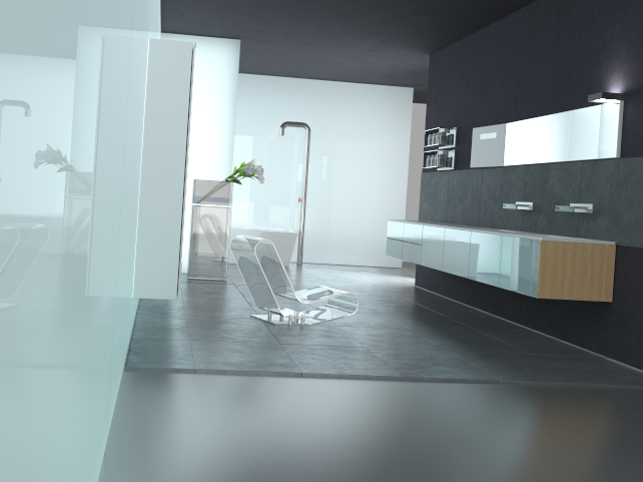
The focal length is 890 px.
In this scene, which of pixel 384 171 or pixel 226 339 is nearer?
pixel 226 339

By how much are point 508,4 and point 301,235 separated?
7784mm

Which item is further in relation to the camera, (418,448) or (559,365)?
(559,365)

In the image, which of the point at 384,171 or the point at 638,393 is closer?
the point at 638,393

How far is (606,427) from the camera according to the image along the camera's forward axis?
5.70m

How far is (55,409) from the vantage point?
76.5 inches

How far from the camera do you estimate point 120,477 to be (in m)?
4.02

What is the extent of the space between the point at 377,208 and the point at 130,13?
14.5 m

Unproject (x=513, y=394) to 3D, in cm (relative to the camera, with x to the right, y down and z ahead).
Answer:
(138, 110, 652)

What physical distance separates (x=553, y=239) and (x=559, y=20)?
2909mm

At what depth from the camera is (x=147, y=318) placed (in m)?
8.91

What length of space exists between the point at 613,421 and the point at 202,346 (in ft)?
10.9

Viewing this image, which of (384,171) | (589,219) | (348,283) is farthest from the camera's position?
(384,171)

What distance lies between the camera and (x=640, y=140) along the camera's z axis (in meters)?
8.01

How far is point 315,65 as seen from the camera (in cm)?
1632

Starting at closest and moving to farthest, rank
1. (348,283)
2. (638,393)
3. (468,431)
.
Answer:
(468,431) → (638,393) → (348,283)

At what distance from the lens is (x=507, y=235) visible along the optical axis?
8989 mm

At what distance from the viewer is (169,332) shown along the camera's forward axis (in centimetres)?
812

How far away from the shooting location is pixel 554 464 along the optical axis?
15.6 ft

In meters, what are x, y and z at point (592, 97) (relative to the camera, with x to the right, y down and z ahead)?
(2.58, -1.37, 8.51)

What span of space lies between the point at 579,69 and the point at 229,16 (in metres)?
5.18

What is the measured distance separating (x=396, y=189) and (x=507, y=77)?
24.4 feet

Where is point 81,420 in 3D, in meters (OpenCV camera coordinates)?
(-0.73, 0.55, 2.71)
